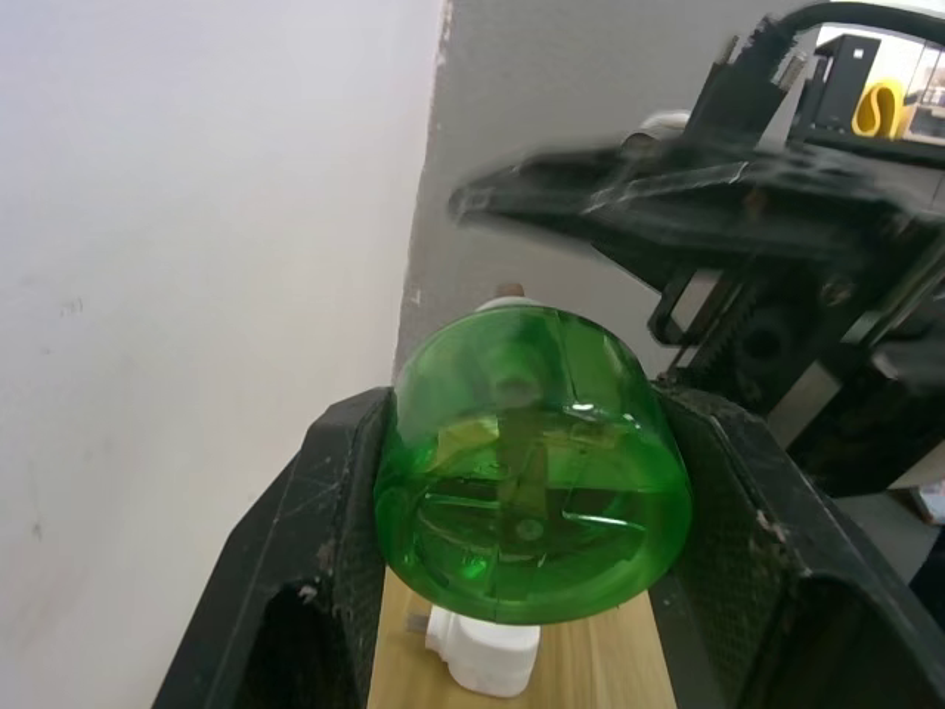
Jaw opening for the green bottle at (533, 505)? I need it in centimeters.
~3.9 cm
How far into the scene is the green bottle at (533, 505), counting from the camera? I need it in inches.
~3.0 in
